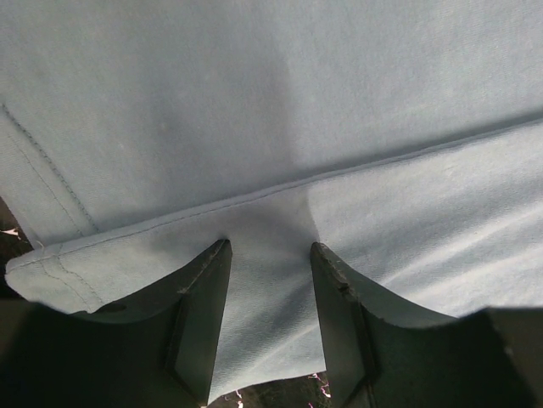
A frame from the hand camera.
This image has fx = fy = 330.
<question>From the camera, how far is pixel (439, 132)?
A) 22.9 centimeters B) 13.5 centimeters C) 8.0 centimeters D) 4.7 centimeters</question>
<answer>B</answer>
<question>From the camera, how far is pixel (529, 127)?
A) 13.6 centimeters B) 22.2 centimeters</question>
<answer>A</answer>
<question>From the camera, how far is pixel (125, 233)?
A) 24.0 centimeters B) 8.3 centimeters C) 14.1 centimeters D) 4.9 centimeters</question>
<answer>C</answer>
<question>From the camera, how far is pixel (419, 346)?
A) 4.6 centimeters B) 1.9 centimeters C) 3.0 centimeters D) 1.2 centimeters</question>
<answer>A</answer>
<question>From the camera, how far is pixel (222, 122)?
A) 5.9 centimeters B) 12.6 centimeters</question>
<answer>B</answer>
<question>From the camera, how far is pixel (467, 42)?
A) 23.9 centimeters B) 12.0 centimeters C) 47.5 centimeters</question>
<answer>B</answer>
